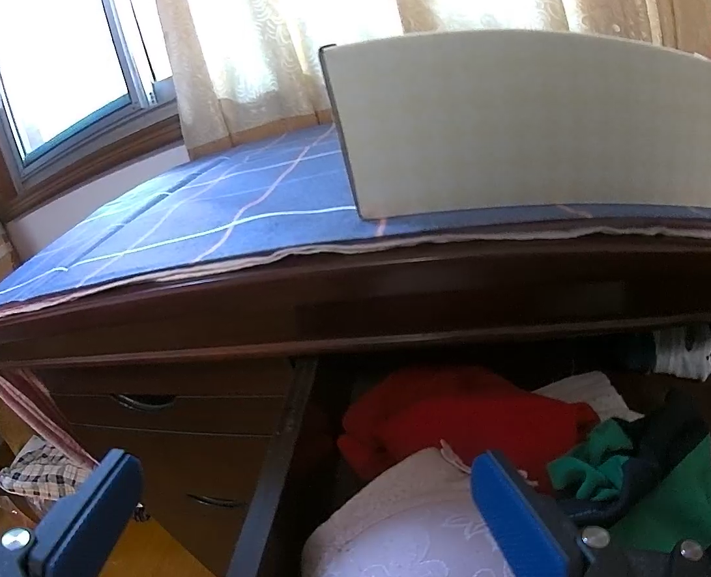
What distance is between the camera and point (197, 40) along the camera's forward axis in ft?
1.935

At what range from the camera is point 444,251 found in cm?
15.7

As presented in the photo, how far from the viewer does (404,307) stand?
17.5 cm

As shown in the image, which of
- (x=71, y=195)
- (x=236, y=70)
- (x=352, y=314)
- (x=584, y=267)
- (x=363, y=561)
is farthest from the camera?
(x=71, y=195)

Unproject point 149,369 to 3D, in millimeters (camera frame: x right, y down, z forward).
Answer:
(-156, 59, 270)

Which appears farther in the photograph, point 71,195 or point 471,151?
point 71,195

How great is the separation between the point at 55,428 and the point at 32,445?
0.872 m

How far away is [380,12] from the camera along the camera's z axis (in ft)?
1.804

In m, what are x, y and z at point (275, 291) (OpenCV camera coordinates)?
(-0.035, 0.001, 0.174)

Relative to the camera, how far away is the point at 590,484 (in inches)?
4.46

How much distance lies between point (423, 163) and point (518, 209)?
4.8 centimetres

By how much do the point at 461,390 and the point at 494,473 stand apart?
12.1 centimetres

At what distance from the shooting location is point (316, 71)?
62.1 centimetres

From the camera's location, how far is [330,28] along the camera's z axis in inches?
22.62

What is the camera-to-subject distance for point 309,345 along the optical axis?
197mm

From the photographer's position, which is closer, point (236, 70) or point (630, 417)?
point (630, 417)

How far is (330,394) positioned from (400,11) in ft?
2.049

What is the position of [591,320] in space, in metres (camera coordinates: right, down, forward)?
(0.115, 0.012, 0.169)

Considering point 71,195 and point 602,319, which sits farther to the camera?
point 71,195

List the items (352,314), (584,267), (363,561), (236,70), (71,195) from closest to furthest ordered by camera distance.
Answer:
(363,561) → (584,267) → (352,314) → (236,70) → (71,195)

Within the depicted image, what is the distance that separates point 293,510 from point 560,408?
129 millimetres

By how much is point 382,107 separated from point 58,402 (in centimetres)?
41.9

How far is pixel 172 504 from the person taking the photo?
1.307 ft
